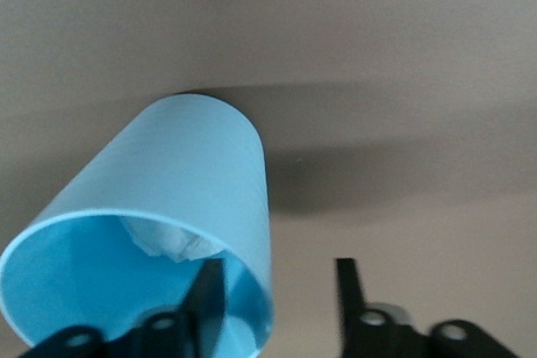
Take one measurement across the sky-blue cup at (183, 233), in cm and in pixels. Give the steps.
Real size ≈ 6.2 cm
Opposite edges: (49, 205), (269, 252)
Apparent size = sqrt((269 - 49)^2 + (252 - 205)^2) = 225 px
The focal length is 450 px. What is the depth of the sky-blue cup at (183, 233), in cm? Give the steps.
Distance = focal length * real size / apparent size = 450 * 6.2 / 225 = 12.4 cm
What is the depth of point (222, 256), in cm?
17.1
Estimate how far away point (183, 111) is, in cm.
16.8
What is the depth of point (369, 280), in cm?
23.9
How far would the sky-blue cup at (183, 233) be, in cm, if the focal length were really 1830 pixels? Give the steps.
Distance = focal length * real size / apparent size = 1830 * 6.2 / 225 = 50.4 cm
